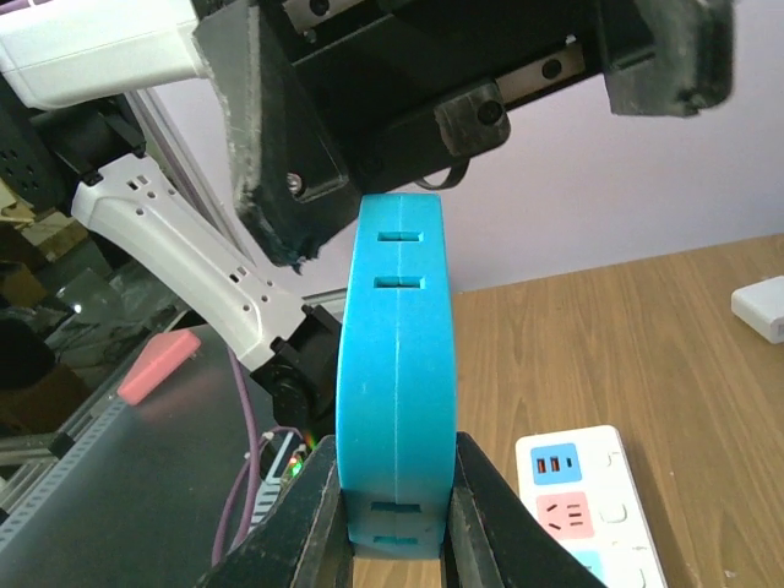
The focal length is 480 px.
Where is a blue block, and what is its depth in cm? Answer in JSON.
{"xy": [396, 434], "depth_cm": 6.5}
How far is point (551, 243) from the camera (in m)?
0.64
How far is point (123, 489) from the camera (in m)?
0.57
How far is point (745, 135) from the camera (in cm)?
51.5
